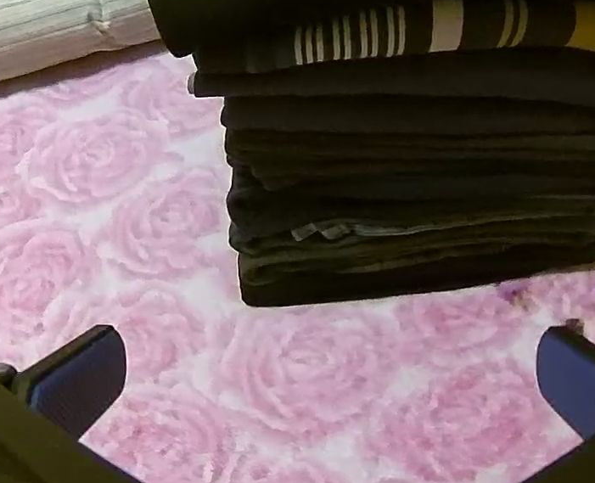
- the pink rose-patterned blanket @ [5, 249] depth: 59.8 cm.
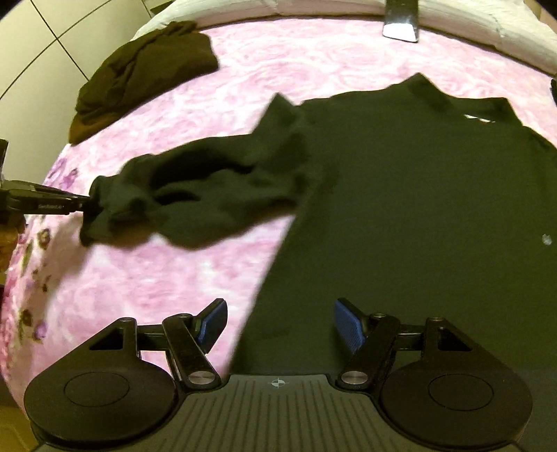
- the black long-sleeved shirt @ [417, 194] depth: 23.0 cm.
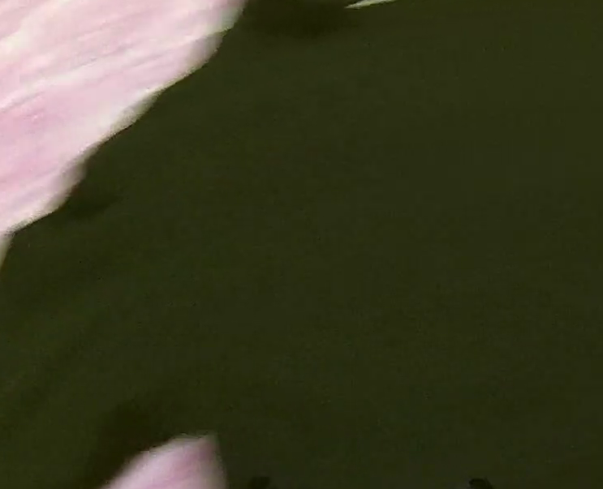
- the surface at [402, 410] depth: 25.2 cm.
